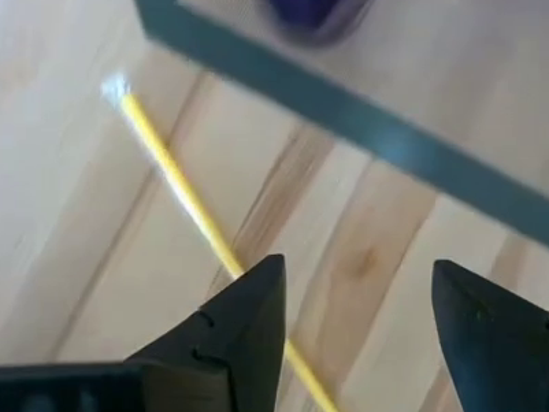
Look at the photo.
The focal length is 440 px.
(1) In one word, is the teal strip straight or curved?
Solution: Straight
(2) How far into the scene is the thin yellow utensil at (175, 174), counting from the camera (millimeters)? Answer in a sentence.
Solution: Looking through the camera, the thin yellow utensil at (175, 174) is about 239 mm away.
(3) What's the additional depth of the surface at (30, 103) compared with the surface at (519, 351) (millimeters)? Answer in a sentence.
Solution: The surface at (30, 103) is more remote from the camera than the surface at (519, 351) by 178 mm.
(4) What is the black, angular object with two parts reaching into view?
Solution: It is a gripper with two black fingers.
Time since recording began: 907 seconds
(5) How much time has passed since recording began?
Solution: 907 seconds
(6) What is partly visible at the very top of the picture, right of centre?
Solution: It is a blurry dark purple object that is cut off by the edge of the picture.
